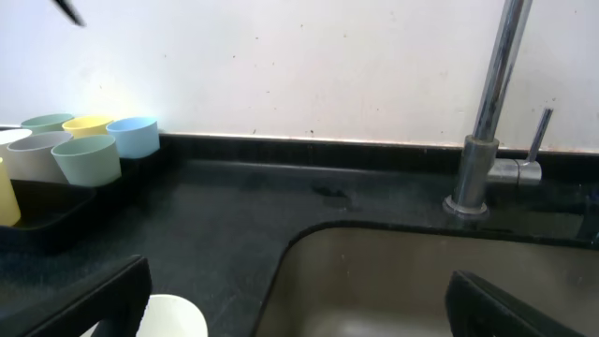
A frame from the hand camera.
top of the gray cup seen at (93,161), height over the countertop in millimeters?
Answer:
approximately 89 mm
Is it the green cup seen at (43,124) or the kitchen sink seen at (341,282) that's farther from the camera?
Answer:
the green cup
